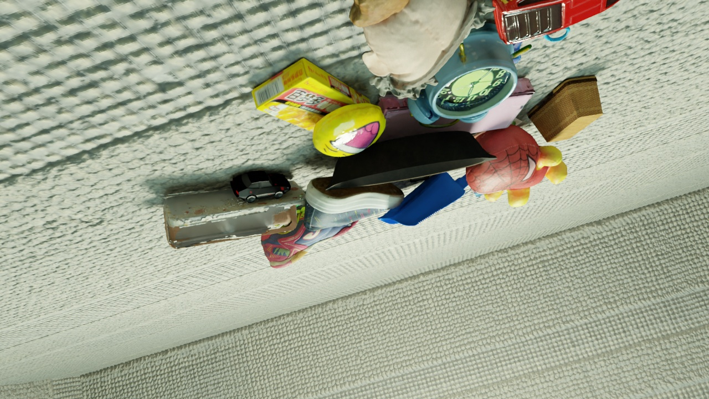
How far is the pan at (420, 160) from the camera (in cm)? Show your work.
Opposite edges: (328, 185), (494, 156)
True size ~ 26.5 cm
Size in the image = sqrt((494 - 328)**2 + (185 - 156)**2) = 169 px
Focal length ~ 510 px
Distance from the camera = focal length * true size / size in the image = 510 * 26.5 / 169 = 80.0 cm
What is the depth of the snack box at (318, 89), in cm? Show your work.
Opposite edges: (252, 90), (370, 102)
True size ~ 14.1 cm
Size in the image = sqrt((370 - 252)**2 + (102 - 90)**2) = 119 px
Distance from the camera = focal length * true size / size in the image = 510 * 14.1 / 119 = 60.4 cm
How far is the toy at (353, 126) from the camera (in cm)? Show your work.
Opposite edges: (314, 147), (383, 113)
True size ~ 9.3 cm
Size in the image = sqrt((383 - 314)**2 + (147 - 113)**2) = 77 px
Distance from the camera = focal length * true size / size in the image = 510 * 9.3 / 77 = 61.6 cm
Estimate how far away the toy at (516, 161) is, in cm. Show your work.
Opposite edges: (465, 169), (567, 169)
True size ~ 17.1 cm
Size in the image = 567 - 465 = 102 px
Distance from the camera = focal length * true size / size in the image = 510 * 17.1 / 102 = 85.5 cm
